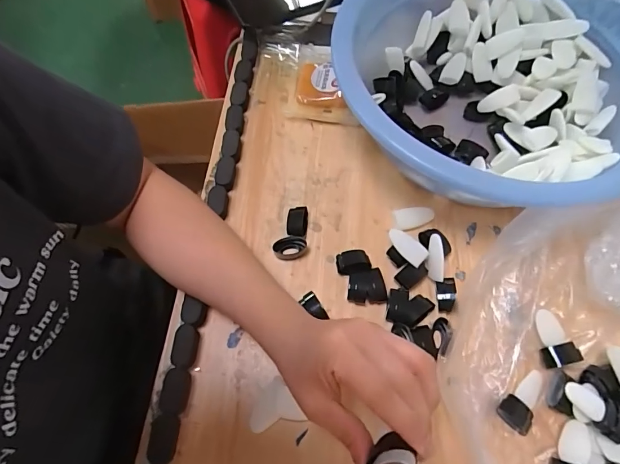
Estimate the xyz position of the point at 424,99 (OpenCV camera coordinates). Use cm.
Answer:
(14.3, -16.5, 48.2)

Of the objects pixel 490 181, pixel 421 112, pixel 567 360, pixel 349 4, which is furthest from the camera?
pixel 421 112

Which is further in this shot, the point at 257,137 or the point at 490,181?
the point at 257,137

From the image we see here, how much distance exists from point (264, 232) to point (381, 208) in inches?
5.20

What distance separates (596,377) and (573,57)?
1.154 ft

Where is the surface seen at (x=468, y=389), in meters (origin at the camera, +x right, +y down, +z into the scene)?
(0.137, 0.136, 0.333)

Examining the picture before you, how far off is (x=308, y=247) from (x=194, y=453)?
0.691 feet

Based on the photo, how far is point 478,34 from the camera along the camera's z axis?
0.47m

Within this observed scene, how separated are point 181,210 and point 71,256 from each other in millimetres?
95

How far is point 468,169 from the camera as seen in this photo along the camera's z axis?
31.4 centimetres

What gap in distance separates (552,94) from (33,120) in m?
0.50

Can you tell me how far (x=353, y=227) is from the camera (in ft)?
1.36

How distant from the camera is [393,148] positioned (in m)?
0.33

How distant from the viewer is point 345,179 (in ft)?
1.43

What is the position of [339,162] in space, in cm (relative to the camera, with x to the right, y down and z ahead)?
(3.4, -8.0, 44.6)

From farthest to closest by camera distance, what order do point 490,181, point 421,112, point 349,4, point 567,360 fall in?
point 421,112
point 349,4
point 567,360
point 490,181

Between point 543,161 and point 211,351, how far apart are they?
386 millimetres

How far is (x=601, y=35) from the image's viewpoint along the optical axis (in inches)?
17.01

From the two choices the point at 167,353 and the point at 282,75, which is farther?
the point at 282,75

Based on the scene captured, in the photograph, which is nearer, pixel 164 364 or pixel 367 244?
pixel 164 364

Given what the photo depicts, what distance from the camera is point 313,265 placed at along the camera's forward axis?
398mm

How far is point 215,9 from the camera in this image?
865 mm

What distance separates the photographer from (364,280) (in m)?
0.38
